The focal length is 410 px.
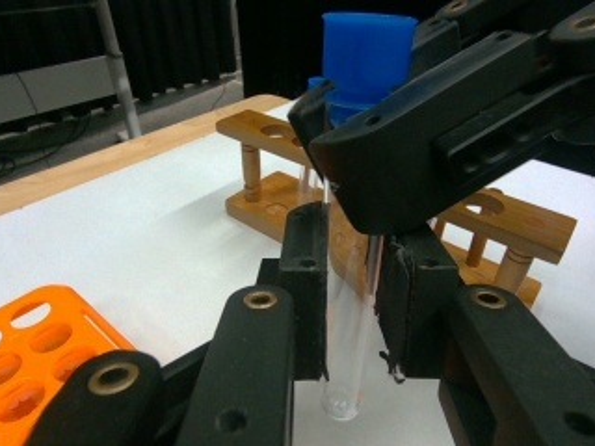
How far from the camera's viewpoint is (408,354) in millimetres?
79

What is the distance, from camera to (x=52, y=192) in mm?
422

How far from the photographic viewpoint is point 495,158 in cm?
6.0

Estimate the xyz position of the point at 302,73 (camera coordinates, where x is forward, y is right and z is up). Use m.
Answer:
(1.377, 0.018, 0.511)

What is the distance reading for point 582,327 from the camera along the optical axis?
9.99 inches

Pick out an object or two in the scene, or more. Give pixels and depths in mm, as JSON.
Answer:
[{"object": "test tube", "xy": [348, 348], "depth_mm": 93}]

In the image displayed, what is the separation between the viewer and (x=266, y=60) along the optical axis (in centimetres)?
144.7

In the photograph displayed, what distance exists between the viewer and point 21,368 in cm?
17.9

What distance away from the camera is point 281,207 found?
33.8 cm

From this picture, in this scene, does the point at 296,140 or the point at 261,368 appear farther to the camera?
the point at 296,140

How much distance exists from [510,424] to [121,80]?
1869 millimetres

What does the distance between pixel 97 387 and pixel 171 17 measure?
253.4 centimetres

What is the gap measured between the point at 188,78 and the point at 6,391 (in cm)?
253.0

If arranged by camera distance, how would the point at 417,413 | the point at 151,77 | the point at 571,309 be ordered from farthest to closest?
the point at 151,77 > the point at 571,309 > the point at 417,413

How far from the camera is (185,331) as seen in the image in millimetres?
254

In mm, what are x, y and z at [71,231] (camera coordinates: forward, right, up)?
(336, -185, -7)

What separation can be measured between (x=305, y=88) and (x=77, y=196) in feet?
3.693

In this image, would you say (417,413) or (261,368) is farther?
(417,413)
